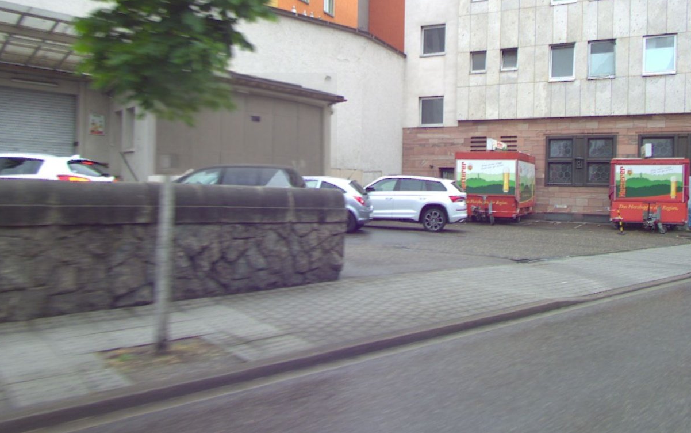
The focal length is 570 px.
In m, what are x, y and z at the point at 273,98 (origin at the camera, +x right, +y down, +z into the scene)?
(-2.33, -3.70, 18.48)

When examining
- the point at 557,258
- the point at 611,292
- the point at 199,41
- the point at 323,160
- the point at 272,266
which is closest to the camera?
the point at 199,41

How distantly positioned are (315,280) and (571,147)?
21.3 m

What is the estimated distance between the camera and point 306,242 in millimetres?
8042

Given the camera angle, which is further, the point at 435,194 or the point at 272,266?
the point at 435,194

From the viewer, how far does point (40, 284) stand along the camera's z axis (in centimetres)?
591

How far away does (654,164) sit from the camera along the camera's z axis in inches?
791

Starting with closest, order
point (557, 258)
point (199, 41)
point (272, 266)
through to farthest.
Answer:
1. point (199, 41)
2. point (272, 266)
3. point (557, 258)

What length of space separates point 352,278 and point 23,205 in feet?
14.5

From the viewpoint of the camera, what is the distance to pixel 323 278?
830 centimetres

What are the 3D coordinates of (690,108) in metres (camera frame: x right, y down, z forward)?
(13.77, -4.16, 22.57)

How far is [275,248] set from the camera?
7.71 m

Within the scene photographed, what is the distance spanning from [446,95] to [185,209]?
892 inches

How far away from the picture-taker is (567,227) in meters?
20.8

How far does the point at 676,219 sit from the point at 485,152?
7.03 meters

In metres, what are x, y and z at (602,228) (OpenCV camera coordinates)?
(9.22, 0.40, 20.43)

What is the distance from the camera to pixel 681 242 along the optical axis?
17103 millimetres

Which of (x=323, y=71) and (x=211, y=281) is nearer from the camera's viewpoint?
(x=211, y=281)

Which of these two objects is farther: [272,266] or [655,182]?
[655,182]

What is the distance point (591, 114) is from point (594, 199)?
3665 millimetres

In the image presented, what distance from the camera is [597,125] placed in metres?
24.5

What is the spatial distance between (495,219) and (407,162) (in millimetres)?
7861

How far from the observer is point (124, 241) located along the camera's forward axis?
6.43 m
